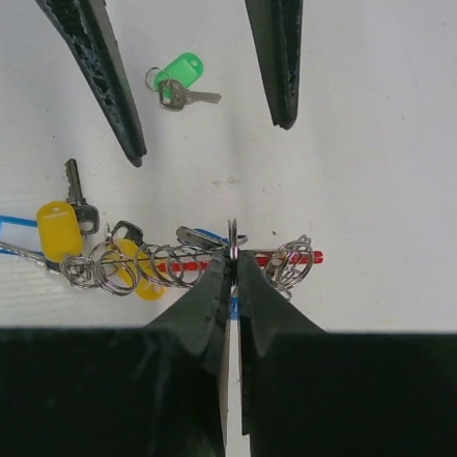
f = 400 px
To grasp the yellow-capped key @ 58,228, what opening width is needed? No need to be exact.
=> Roughly 0.02 m
what is distance of the yellow key @ 146,290 to the camera
No need to be exact.
=> Roughly 0.26 m
Depth estimate for the yellow-capped key @ 58,228, please. No need to be exact.
=> Roughly 0.24 m
